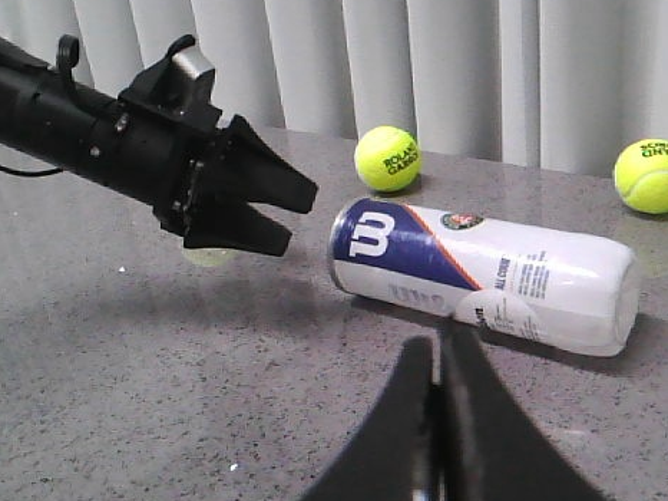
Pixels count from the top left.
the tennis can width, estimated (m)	0.07
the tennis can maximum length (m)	0.21
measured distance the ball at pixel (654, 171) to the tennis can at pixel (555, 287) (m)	0.22
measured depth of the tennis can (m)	0.42
